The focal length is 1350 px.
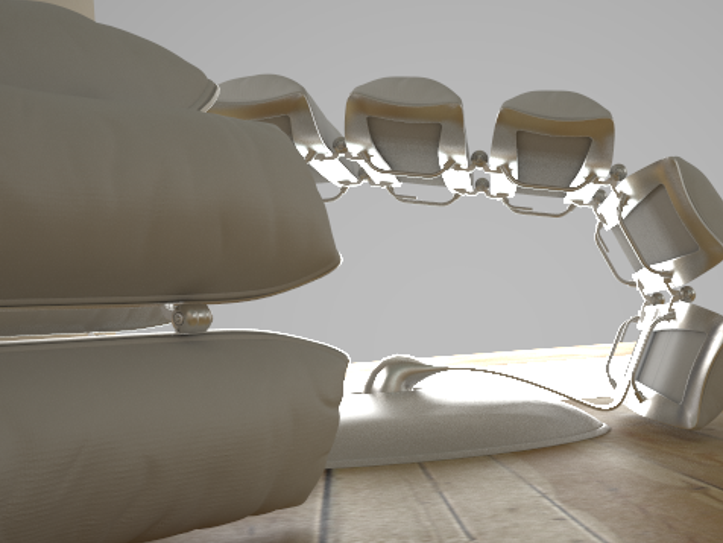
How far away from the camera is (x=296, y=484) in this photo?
96 centimetres

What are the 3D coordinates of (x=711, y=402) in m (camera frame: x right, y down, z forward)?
(0.37, 0.14, 1.38)

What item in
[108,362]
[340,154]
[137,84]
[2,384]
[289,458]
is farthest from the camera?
[340,154]

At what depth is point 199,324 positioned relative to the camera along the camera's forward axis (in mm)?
909

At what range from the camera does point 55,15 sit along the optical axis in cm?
97

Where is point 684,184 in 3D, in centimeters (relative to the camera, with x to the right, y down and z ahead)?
(34, -9, 138)

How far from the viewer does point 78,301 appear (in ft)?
2.76

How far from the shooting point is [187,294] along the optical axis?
36.2 inches

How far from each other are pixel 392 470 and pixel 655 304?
591 mm

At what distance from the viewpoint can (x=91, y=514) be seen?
785 mm

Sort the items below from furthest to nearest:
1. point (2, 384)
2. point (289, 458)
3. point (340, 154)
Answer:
point (340, 154) → point (289, 458) → point (2, 384)

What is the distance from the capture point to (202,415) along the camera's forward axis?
0.85 meters

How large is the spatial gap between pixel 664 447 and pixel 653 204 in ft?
0.87

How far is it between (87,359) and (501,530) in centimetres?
29

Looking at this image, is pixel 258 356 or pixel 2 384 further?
pixel 258 356

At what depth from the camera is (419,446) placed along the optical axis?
143 centimetres

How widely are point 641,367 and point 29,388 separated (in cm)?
104

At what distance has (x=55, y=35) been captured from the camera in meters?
0.95

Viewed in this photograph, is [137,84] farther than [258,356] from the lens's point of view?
Yes

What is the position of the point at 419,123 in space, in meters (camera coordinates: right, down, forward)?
(0.06, -0.16, 1.43)

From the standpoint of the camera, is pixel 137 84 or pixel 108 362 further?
pixel 137 84

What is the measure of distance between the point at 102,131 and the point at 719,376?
0.80 m

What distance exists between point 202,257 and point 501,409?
2.33ft
